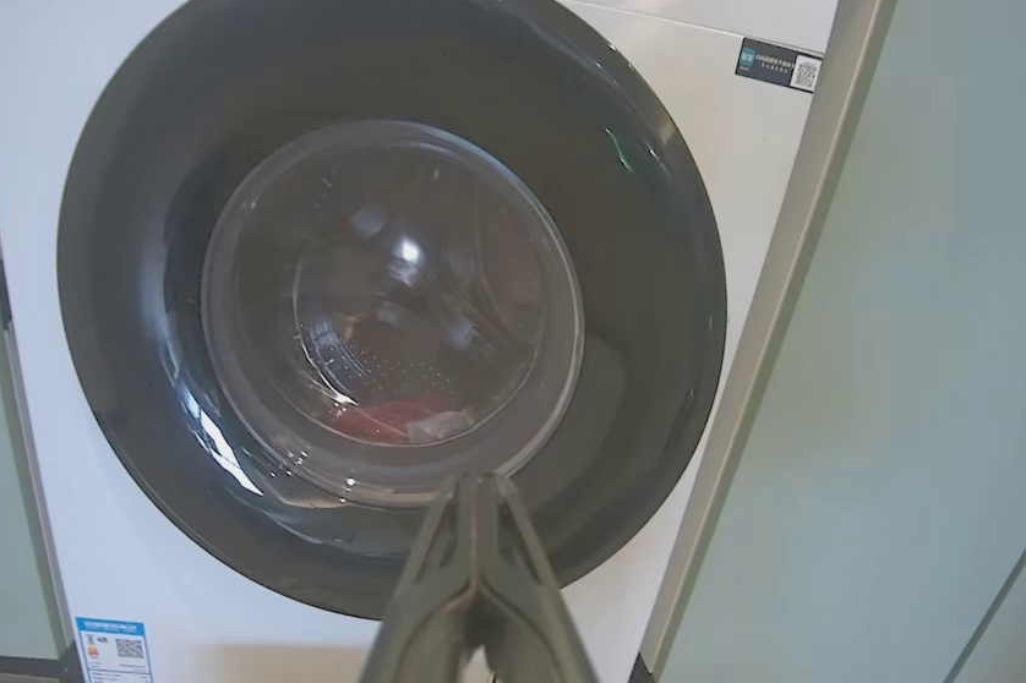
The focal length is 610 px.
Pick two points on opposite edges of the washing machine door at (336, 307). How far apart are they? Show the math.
Actual size ~ 49.2 cm
Edge pixels: (63, 307), (725, 307)
Size in the image = 725 - 63 = 662 px
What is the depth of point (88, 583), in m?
0.599
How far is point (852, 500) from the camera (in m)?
0.638
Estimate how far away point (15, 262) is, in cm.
45.9
